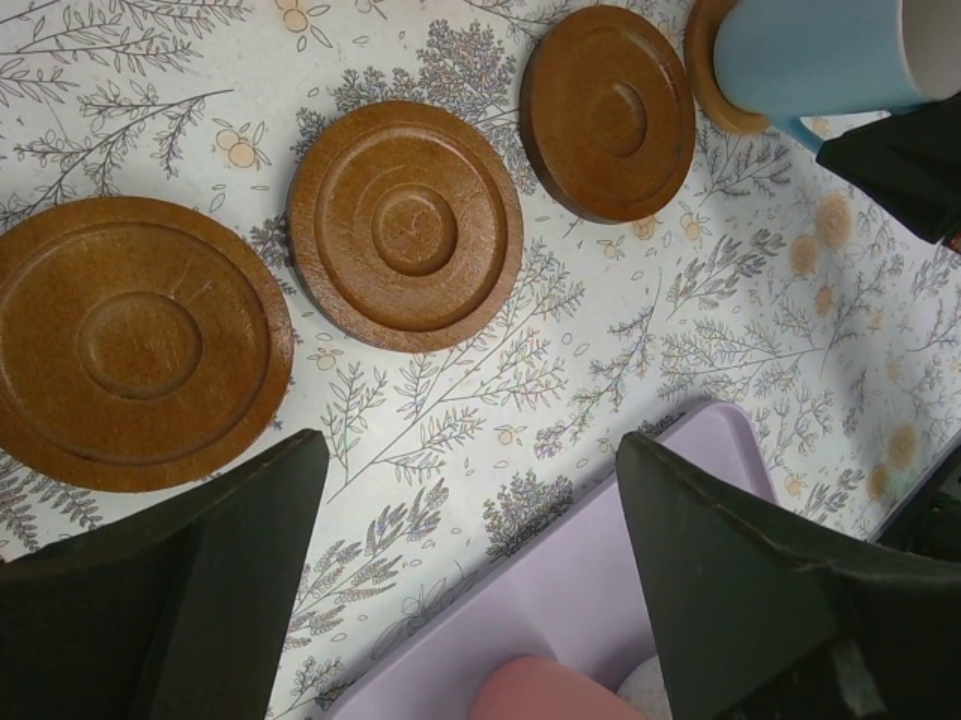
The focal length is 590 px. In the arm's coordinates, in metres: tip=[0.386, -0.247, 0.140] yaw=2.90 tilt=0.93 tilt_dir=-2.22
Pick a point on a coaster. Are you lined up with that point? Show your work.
Coaster: pixel (147, 336)
Where the gripper would land if lowered vertically: (341, 398)
Error right in the picture ≈ -0.075 m
Error up in the picture ≈ 0.028 m
Picture right, in the arm's axes = (cos(yaw), sin(yaw)) = (cos(2.90), sin(2.90)) = (-0.971, 0.239)
Picture up, in the arm's axes = (-sin(yaw), cos(yaw)) = (-0.239, -0.971)
Move = error right * picture right + error up * picture up = -0.075 * (-0.971, 0.239) + 0.028 * (-0.239, -0.971) = (0.066, -0.045) m
Goal = tip + move = (0.386, -0.247) + (0.066, -0.045) = (0.452, -0.292) m
Length of the move = sqrt(0.066^2 + (-0.045)^2) = 0.080 m
Lined up (within 0.02 m)? 0.080 >= 0.02, so no
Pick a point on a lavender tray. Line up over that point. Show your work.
Lavender tray: pixel (565, 600)
Where the gripper would land if lowered vertically: (341, 398)
Error right in the picture ≈ 0.123 m
Error up in the picture ≈ -0.118 m
Picture right, in the arm's axes = (cos(yaw), sin(yaw)) = (cos(2.90), sin(2.90)) = (-0.971, 0.239)
Picture up, in the arm's axes = (-sin(yaw), cos(yaw)) = (-0.239, -0.971)
Move = error right * picture right + error up * picture up = 0.123 * (-0.971, 0.239) + (-0.118) * (-0.239, -0.971) = (-0.091, 0.144) m
Goal = tip + move = (0.386, -0.247) + (-0.091, 0.144) = (0.295, -0.103) m
Length of the move = sqrt((-0.091)^2 + 0.144^2) = 0.170 m
Lined up before moving (within 0.02 m)? 0.170 >= 0.02, so no
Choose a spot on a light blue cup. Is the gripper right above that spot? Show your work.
Light blue cup: pixel (792, 59)
Where the gripper would land if lowered vertically: (341, 398)
Error right in the picture ≈ 0.208 m
Error up in the picture ≈ 0.167 m
Picture right, in the arm's axes = (cos(yaw), sin(yaw)) = (cos(2.90), sin(2.90)) = (-0.971, 0.239)
Picture up, in the arm's axes = (-sin(yaw), cos(yaw)) = (-0.239, -0.971)
Move = error right * picture right + error up * picture up = 0.208 * (-0.971, 0.239) + 0.167 * (-0.239, -0.971) = (-0.242, -0.112) m
Goal = tip + move = (0.386, -0.247) + (-0.242, -0.112) = (0.144, -0.359) m
Length of the move = sqrt((-0.242)^2 + (-0.112)^2) = 0.267 m
Lined up (within 0.02 m)? 0.267 >= 0.02, so no
